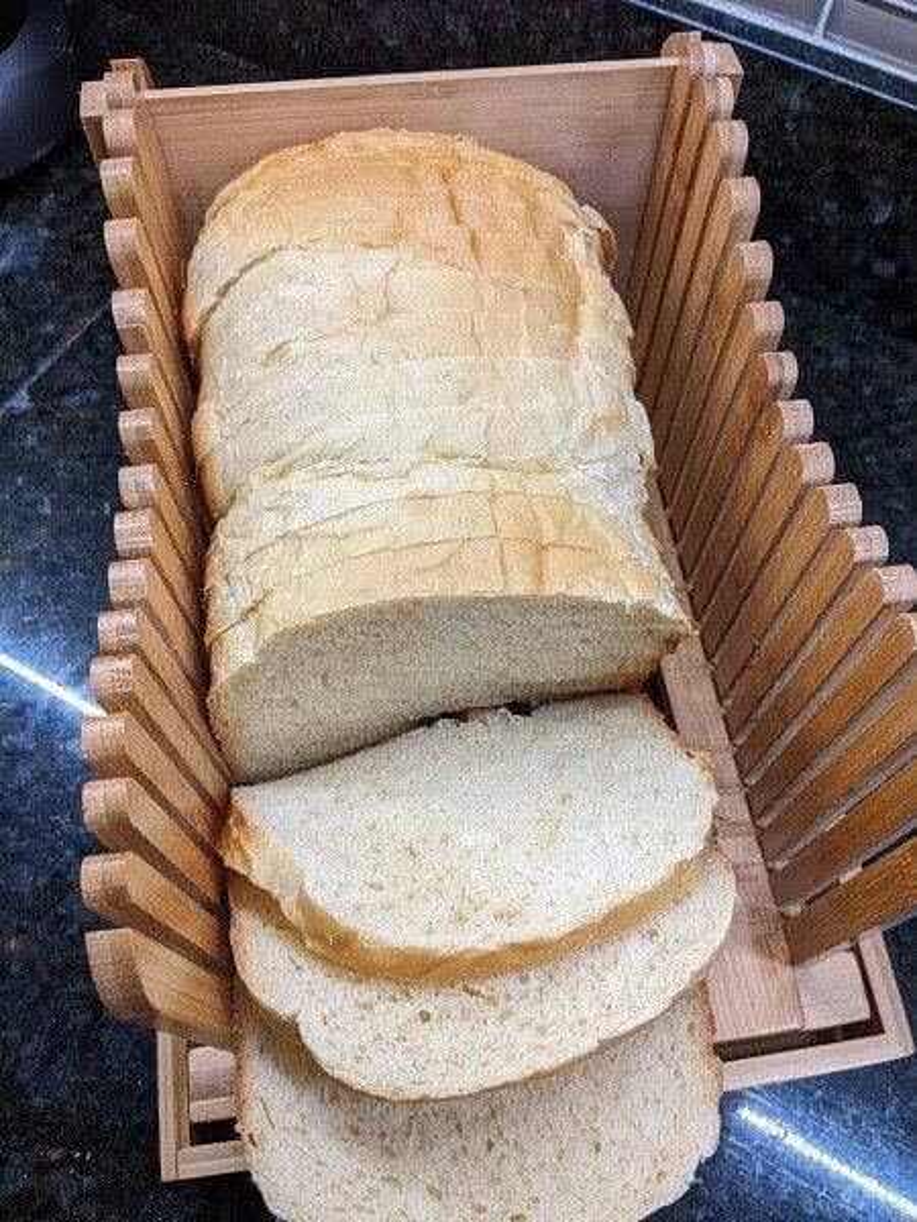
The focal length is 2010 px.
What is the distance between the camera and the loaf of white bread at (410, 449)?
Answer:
53 cm
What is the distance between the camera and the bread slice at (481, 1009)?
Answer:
54 cm
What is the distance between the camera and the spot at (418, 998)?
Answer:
54 cm
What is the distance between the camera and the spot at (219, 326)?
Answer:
57 cm
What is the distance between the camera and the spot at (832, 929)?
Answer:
57 cm
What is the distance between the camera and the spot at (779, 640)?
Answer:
57 cm
